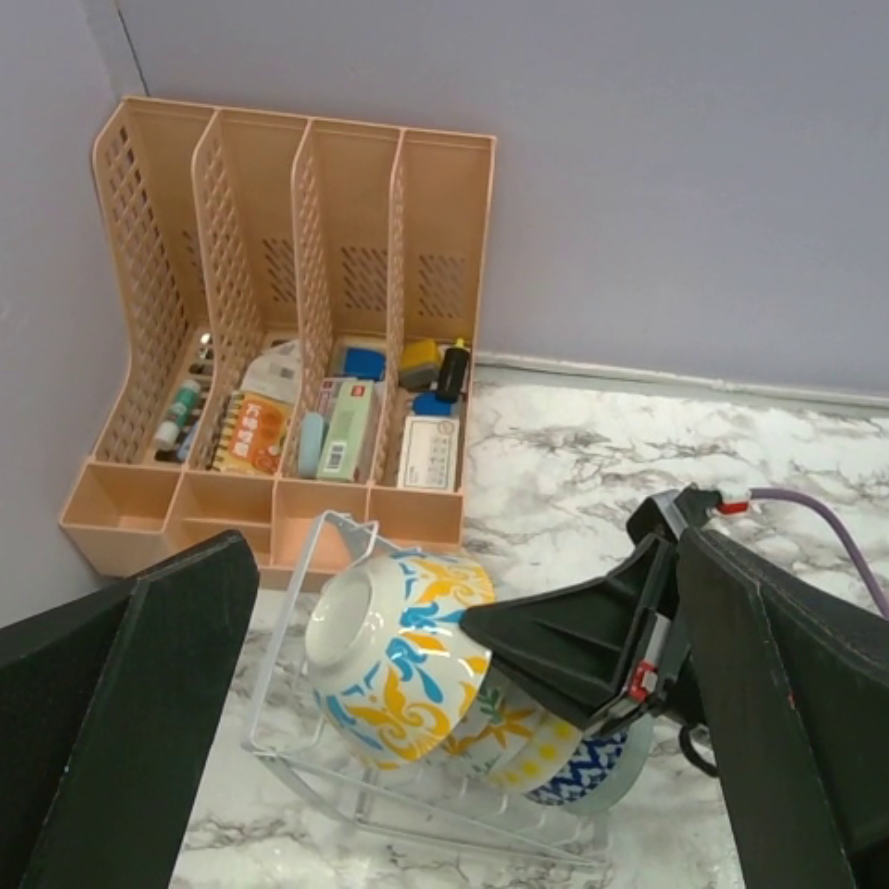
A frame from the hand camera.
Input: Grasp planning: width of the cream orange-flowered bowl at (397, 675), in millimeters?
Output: 94
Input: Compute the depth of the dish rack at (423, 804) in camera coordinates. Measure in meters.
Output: 0.554
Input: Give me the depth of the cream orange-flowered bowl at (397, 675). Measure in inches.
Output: 13.6
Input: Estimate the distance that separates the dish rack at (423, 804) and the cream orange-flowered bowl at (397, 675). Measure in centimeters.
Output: 26.6
